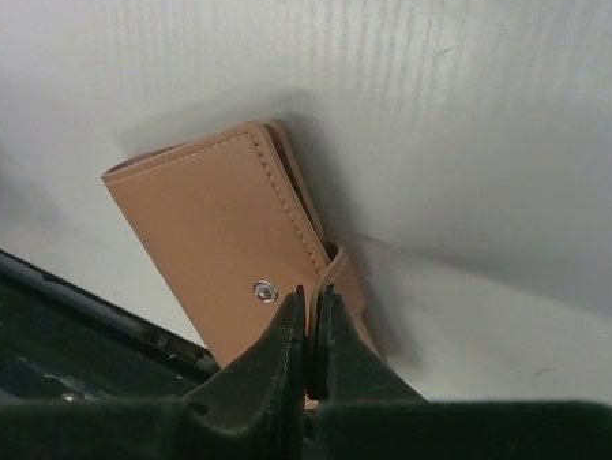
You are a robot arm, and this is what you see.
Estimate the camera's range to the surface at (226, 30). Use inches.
6.0 in
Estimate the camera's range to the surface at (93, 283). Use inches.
10.4 in
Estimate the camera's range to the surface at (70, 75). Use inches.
7.6 in
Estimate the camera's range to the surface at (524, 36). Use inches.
4.5 in
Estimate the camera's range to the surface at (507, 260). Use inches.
5.8 in
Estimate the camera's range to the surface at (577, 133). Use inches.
4.7 in
